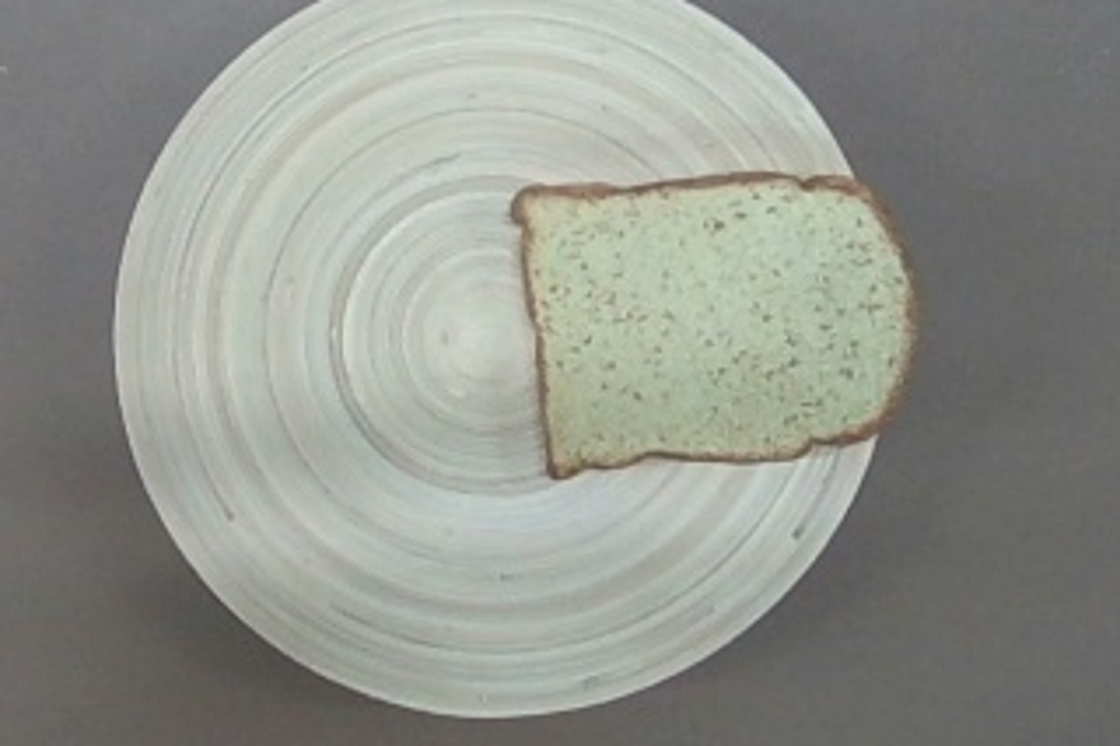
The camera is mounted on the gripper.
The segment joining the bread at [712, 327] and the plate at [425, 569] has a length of 14.8 cm.
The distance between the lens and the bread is 48.7 cm.
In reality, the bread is 13.2 cm wide.
